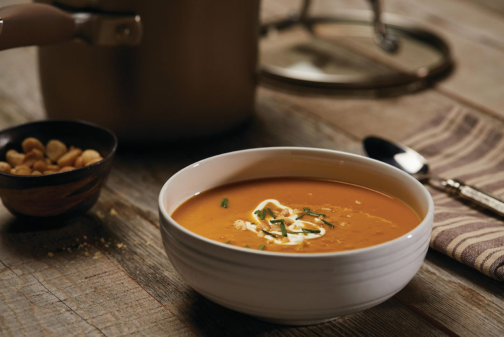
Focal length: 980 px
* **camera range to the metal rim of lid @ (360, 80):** 91.4 centimeters
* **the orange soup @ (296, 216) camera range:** 57.4 centimeters
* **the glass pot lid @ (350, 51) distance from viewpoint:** 101.9 centimeters
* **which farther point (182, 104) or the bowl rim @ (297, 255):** point (182, 104)
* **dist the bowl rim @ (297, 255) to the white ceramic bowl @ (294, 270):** 0.9 centimeters
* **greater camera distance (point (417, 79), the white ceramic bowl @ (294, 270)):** point (417, 79)
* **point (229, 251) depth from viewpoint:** 50.6 centimeters
